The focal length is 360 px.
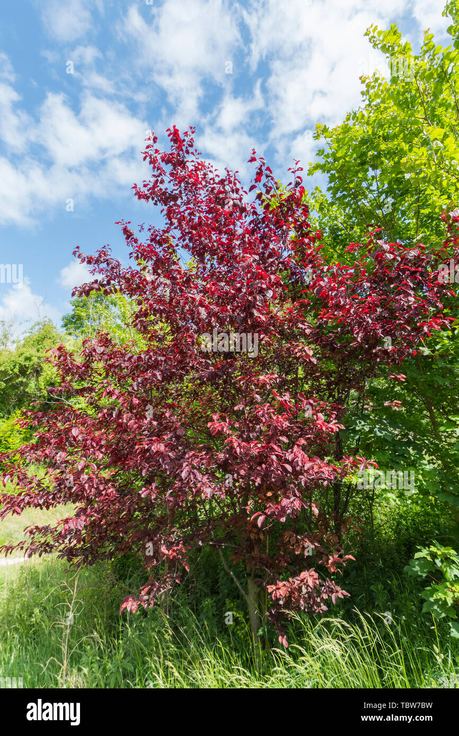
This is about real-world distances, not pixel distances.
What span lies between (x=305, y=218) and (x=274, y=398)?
1.74 meters

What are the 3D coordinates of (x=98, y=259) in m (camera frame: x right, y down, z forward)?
(-1.33, -1.10, 3.61)

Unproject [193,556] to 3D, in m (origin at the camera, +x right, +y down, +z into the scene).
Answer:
(-0.41, 2.17, 4.10)

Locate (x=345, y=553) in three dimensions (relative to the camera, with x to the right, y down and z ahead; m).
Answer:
(1.28, 2.03, 3.90)

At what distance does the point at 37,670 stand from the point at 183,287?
3586 millimetres

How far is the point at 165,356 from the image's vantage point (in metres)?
3.02

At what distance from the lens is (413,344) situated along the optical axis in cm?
277

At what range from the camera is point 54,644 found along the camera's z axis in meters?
3.51

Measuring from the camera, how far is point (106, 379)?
3311 millimetres

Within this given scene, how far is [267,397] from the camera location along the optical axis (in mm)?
3174

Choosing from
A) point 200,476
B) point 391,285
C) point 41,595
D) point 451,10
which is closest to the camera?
point 200,476

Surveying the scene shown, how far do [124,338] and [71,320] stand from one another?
24007 millimetres

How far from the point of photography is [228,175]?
327 centimetres

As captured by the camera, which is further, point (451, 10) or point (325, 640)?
point (451, 10)

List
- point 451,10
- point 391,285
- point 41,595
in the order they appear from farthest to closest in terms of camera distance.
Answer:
point 41,595, point 451,10, point 391,285

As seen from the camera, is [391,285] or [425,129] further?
[425,129]

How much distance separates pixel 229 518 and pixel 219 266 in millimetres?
2140

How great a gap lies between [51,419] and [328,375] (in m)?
2.57

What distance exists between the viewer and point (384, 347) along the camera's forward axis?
9.04ft

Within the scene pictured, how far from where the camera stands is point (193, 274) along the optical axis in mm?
3213

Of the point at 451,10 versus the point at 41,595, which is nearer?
the point at 451,10
